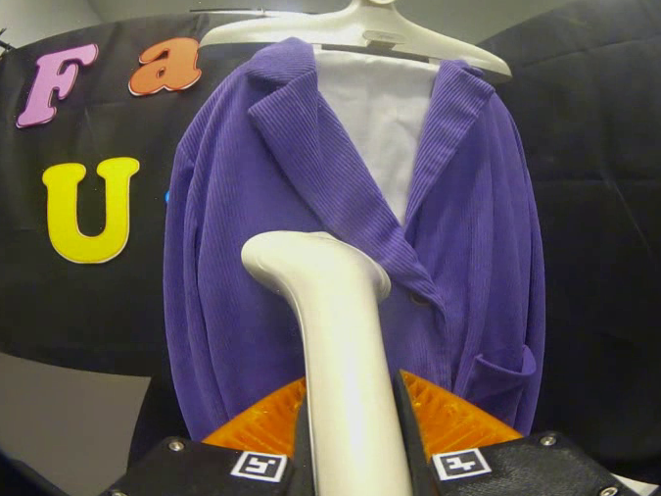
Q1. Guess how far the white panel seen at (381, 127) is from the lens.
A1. 27 centimetres

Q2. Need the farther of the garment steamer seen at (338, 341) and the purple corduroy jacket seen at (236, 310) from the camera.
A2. The purple corduroy jacket

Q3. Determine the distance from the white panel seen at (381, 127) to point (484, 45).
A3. 95 centimetres

